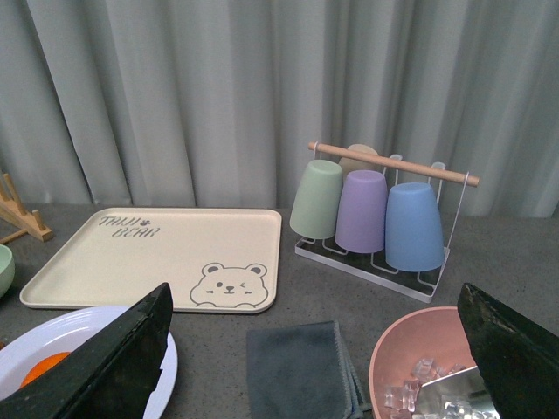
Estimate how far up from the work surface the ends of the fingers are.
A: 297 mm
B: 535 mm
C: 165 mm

A: 297 mm

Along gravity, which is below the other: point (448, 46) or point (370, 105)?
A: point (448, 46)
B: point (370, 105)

B: point (370, 105)

